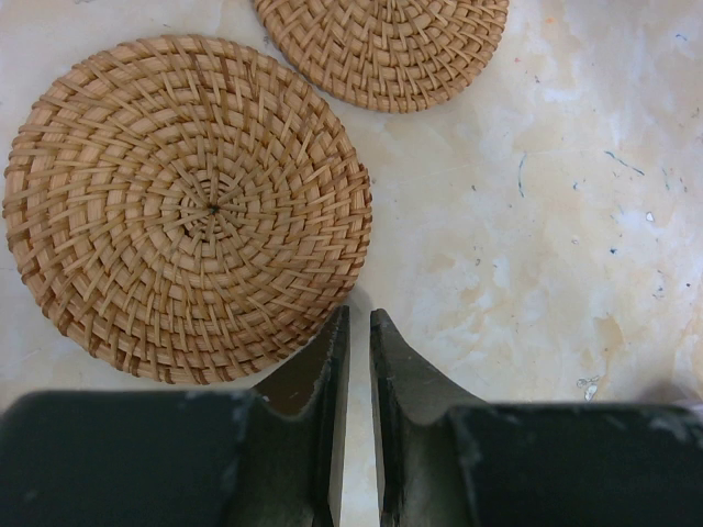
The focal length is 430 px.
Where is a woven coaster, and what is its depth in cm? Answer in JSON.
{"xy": [187, 209], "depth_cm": 13.2}
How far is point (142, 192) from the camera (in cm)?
12.9
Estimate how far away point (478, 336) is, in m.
0.171
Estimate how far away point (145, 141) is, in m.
0.128
